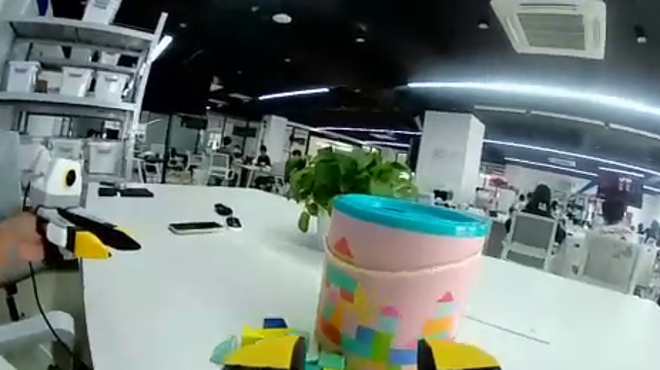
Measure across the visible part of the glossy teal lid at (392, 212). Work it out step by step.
Real size ≈ 17.8 cm
Edges: (334, 203), (488, 229)
Size in the image = sqrt((488 - 334)^2 + (229 - 203)^2) = 156 px
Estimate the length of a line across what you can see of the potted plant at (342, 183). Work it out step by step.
Real size ≈ 28.8 cm
Edges: (300, 203), (395, 160)
Size in the image = sqrt((395 - 300)^2 + (203 - 160)^2) = 104 px
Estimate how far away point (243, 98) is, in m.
5.902
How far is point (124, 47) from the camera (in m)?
1.746
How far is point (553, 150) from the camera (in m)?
5.012
